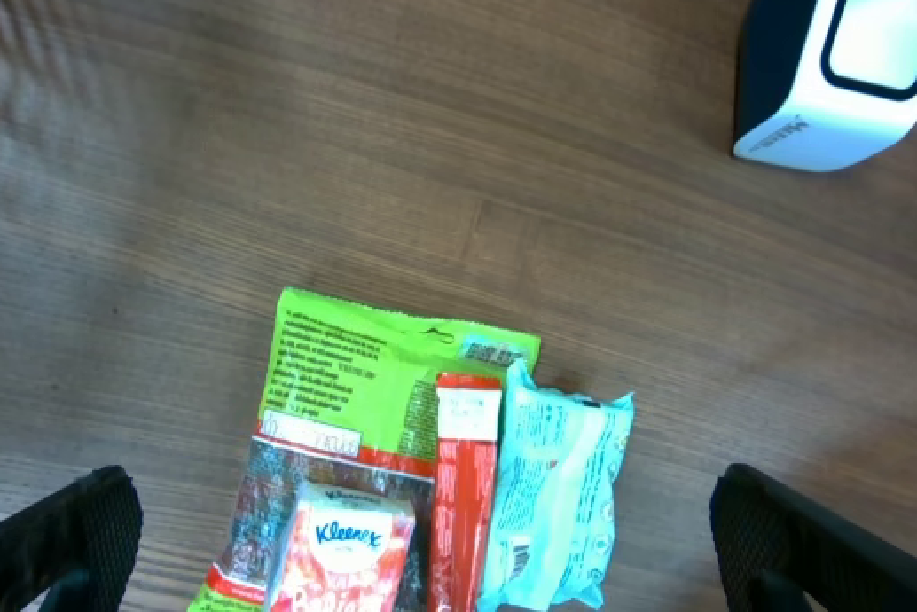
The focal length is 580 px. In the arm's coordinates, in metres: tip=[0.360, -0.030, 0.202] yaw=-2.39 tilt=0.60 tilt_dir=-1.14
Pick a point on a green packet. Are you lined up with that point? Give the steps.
Green packet: at (359, 355)
Going straight down, the gripper lands at: (342, 404)
Gap right in the image ≈ 0.008 m
Gap up in the image ≈ 0.023 m
Image right, in the arm's axes = (cos(yaw), sin(yaw)) = (cos(-2.39), sin(-2.39)) = (-0.731, -0.683)
Image up, in the arm's axes = (-sin(yaw), cos(yaw)) = (0.683, -0.731)
Move = gap right · image right + gap up · image up = 0.008 · (-0.731, -0.683) + 0.023 · (0.683, -0.731) = (0.010, -0.022) m
New position = tip + move = (0.360, -0.030) + (0.010, -0.022) = (0.370, -0.052) m
Distance to move = √(0.010² + (-0.022)²) = 0.024 m
Lined up (within 0.02 m)? 0.024 ≥ 0.02, so no
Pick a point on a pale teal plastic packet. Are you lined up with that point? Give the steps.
Pale teal plastic packet: at (552, 541)
Going straight down, the gripper lands at: (342, 404)
Gap right in the image ≈ 0.108 m
Gap up in the image ≈ -0.071 m
Image right, in the arm's axes = (cos(yaw), sin(yaw)) = (cos(-2.39), sin(-2.39)) = (-0.731, -0.683)
Image up, in the arm's axes = (-sin(yaw), cos(yaw)) = (0.683, -0.731)
Move = gap right · image right + gap up · image up = 0.108 · (-0.731, -0.683) + (-0.071) · (0.683, -0.731) = (-0.127, -0.022) m
New position = tip + move = (0.360, -0.030) + (-0.127, -0.022) = (0.233, -0.052) m
Distance to move = √((-0.127)² + (-0.022)²) = 0.129 m
Lined up (within 0.02 m)? 0.129 ≥ 0.02, so no
